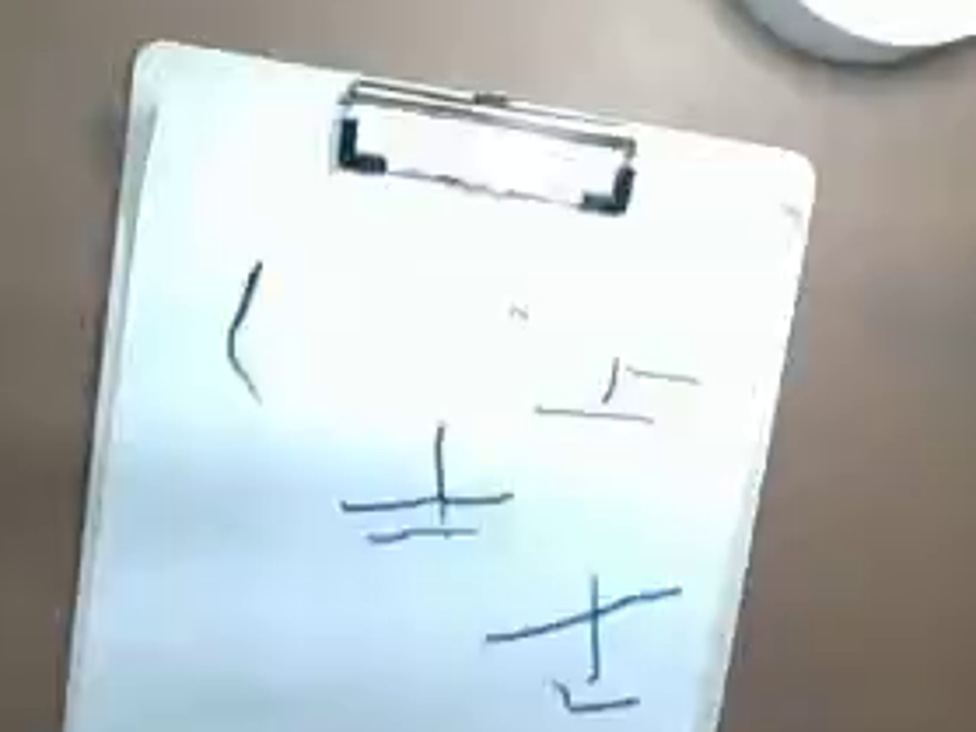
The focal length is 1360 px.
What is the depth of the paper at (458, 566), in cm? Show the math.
Real size ≈ 21.8 cm
Opposite edges: (92, 521), (738, 601)
Apparent size = √((738 - 92)² + (601 - 521)²) = 651 px
Distance from the camera = focal length · real size / apparent size = 1360 · 21.8 / 651 = 45.5 cm
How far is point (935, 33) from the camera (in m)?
0.41
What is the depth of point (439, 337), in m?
0.44
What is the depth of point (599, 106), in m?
0.43
